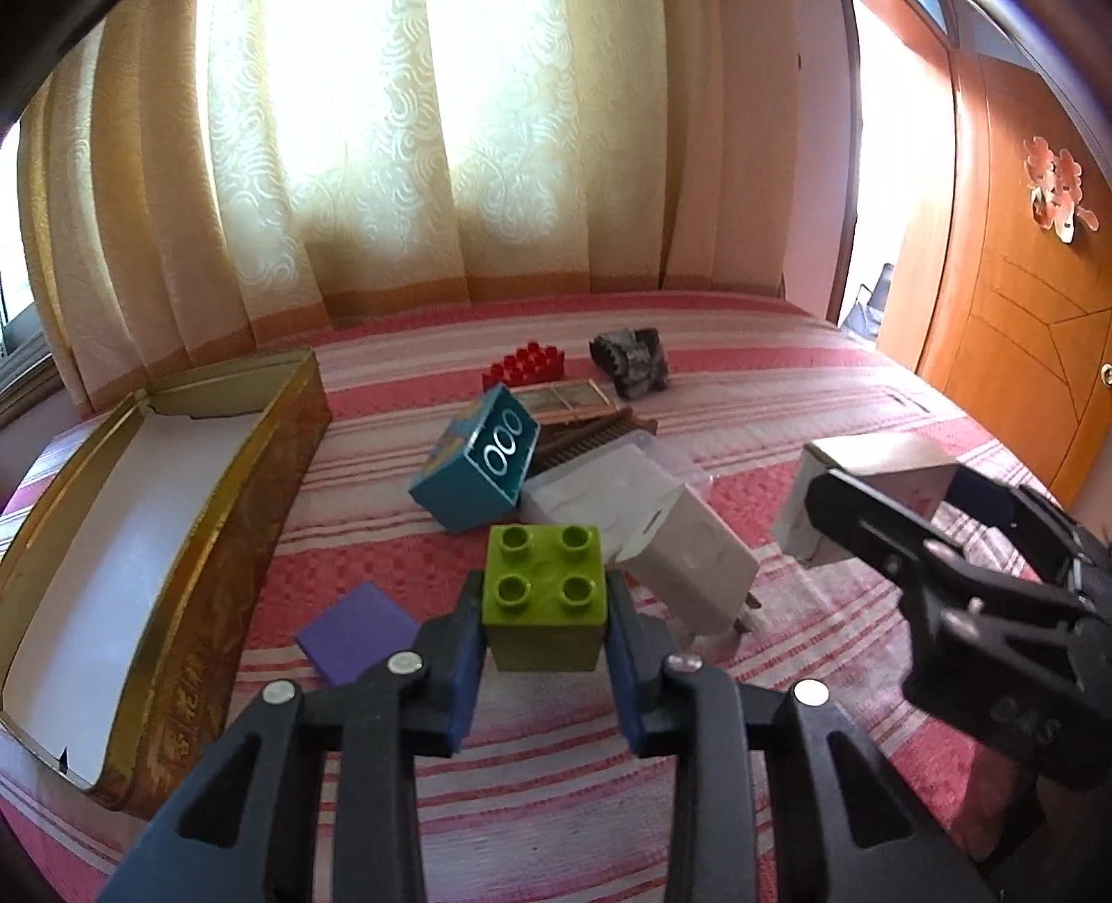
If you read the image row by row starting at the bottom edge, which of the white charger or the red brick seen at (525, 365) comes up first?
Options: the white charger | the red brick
the white charger
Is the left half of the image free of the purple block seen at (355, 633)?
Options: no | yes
no
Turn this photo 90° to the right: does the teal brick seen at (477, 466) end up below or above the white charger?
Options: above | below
above
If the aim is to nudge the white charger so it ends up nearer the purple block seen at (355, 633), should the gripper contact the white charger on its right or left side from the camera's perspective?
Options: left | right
right
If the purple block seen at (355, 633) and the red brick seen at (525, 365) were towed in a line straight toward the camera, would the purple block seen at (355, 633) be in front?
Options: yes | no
yes
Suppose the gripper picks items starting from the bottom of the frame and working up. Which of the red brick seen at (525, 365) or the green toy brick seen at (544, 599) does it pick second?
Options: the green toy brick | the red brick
the red brick
